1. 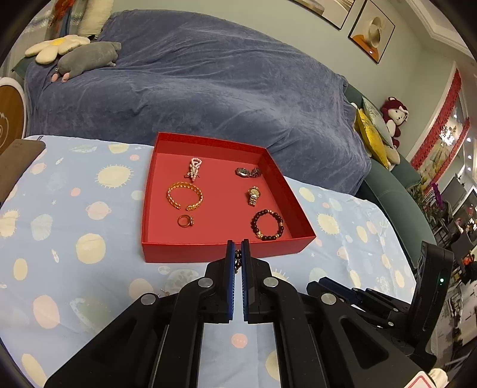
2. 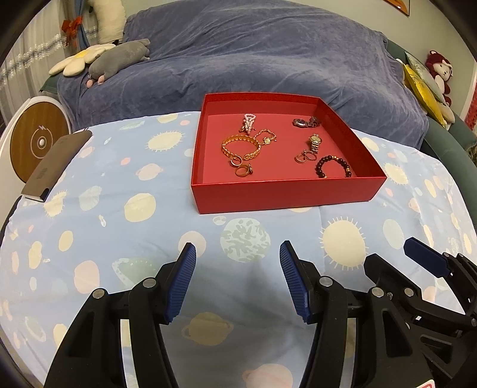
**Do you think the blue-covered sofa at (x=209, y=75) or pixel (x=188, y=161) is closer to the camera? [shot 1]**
Pixel (x=188, y=161)

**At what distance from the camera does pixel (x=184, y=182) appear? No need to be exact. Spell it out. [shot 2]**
Twenty-three centimetres

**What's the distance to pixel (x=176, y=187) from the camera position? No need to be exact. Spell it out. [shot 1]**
Thirty centimetres

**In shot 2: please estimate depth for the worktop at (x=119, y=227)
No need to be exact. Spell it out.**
Nineteen centimetres

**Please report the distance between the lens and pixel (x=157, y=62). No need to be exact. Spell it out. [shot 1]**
Eighty centimetres

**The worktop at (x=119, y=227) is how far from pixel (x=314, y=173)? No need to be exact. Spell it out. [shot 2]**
Twenty-seven centimetres

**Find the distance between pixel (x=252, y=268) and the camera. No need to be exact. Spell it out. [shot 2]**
Seventeen centimetres

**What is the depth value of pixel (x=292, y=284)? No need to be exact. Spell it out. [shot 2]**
Nine centimetres

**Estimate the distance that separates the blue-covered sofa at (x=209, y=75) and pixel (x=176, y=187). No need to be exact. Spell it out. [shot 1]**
Ninety-one centimetres

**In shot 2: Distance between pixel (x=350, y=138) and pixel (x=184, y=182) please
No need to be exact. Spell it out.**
Twenty-seven centimetres

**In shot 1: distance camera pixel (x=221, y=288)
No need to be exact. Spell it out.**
Eight centimetres

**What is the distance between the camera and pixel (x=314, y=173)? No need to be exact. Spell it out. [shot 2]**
Twenty-five centimetres

